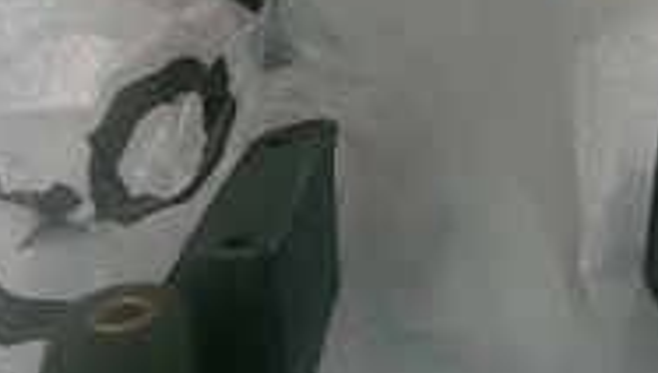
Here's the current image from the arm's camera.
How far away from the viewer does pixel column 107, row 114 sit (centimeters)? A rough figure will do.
I'd estimate 15 centimeters.
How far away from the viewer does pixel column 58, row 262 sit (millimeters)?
Close to 140 millimeters.
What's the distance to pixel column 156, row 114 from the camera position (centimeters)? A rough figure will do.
Approximately 14 centimeters.
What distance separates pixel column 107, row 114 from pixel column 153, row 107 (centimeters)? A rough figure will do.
approx 1 centimeter
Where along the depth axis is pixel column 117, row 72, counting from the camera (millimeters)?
It's about 149 millimeters away.
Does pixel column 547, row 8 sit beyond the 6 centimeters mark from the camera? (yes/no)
yes
